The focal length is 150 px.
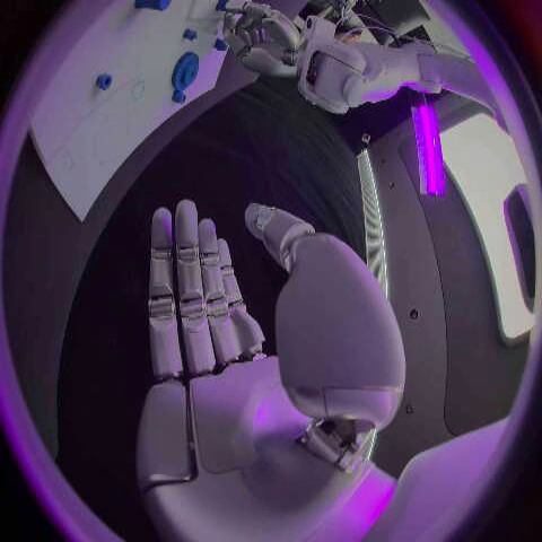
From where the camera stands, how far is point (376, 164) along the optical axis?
6.879 ft

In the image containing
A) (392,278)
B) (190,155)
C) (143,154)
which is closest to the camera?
(143,154)

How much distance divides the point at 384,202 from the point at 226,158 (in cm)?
251.0

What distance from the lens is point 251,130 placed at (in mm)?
441

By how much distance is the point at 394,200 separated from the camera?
1707mm

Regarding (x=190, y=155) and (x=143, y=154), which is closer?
(x=143, y=154)

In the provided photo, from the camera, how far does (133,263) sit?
0.21 meters

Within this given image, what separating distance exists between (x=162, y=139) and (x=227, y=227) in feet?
0.73

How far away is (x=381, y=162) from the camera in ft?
6.65

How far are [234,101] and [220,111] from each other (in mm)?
99

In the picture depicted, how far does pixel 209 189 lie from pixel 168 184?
96 millimetres

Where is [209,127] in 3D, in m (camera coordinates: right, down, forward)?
(-0.163, -0.327, 0.342)

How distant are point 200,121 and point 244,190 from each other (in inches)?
8.45

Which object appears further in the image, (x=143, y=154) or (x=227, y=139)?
(x=227, y=139)

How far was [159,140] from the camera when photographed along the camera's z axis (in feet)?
0.73

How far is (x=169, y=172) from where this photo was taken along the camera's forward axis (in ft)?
0.88

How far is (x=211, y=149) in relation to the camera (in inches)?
13.41

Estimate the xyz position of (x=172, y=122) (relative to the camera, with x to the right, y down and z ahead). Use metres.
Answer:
(-0.200, -0.250, 0.225)

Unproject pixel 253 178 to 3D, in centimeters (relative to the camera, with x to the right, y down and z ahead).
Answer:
(-3.8, -21.4, 41.5)

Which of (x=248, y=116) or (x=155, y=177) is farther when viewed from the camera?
(x=248, y=116)

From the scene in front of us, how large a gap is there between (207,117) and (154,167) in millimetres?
216

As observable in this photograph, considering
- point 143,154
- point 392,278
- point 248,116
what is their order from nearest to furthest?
point 143,154 < point 248,116 < point 392,278

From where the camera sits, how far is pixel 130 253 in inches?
8.06
